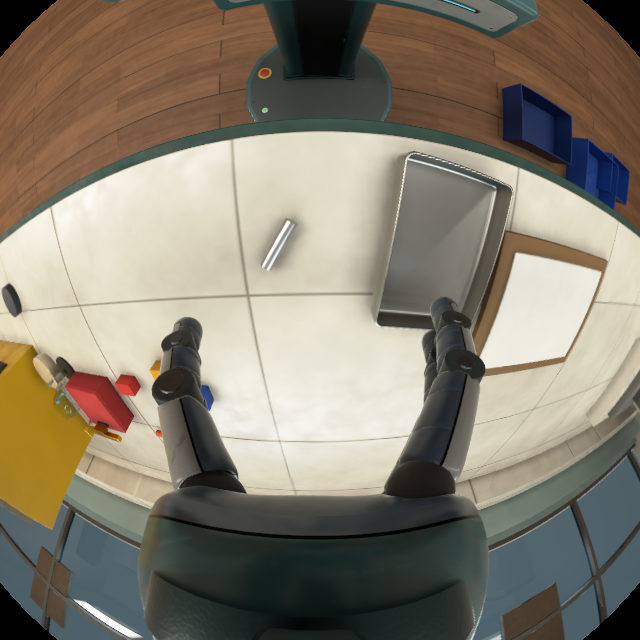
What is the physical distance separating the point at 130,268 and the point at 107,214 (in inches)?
3.45

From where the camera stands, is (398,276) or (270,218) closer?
(270,218)

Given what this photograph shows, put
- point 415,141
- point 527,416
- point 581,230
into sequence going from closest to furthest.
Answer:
point 415,141 < point 581,230 < point 527,416

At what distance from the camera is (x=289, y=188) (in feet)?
0.78

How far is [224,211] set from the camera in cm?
24.8

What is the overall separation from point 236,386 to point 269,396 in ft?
0.20

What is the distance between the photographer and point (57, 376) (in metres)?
0.36

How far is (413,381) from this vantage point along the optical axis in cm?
39.5

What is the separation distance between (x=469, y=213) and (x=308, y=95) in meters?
0.77

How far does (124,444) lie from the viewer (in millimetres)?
593

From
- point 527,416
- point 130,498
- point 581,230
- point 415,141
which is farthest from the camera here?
point 130,498

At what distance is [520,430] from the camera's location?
0.56 m

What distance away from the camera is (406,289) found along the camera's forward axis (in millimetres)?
300

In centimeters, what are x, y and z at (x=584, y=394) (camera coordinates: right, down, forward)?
(96.7, 27.3, 51.0)

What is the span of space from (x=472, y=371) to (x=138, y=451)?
0.96 metres

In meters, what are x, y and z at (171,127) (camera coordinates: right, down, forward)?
(-0.715, -0.927, 0.795)

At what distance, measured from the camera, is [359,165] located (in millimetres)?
224

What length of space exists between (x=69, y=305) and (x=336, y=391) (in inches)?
21.12

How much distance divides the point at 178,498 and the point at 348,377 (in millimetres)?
362

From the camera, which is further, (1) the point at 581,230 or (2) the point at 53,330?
(2) the point at 53,330

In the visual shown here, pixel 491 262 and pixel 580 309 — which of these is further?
pixel 580 309

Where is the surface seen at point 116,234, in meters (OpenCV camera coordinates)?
(-0.280, -0.118, 0.249)

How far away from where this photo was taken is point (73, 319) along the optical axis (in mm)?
321
